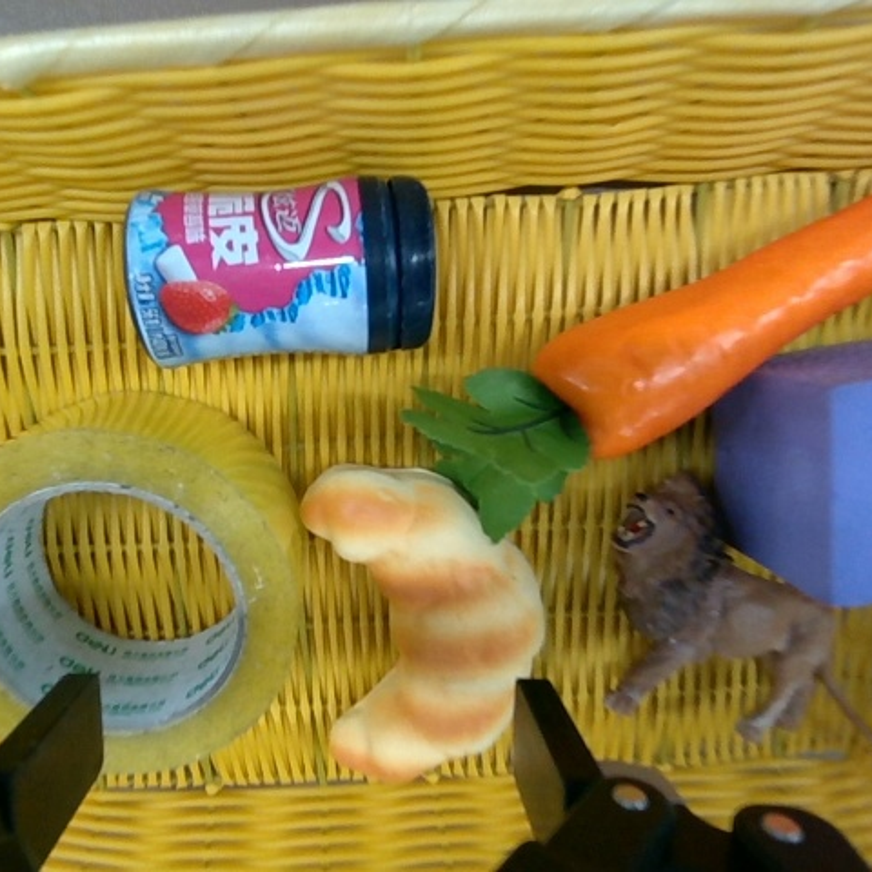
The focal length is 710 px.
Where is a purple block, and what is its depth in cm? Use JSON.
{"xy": [825, 435], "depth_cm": 18.3}
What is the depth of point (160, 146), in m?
0.18
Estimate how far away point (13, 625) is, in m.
0.22
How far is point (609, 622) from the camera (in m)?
0.26
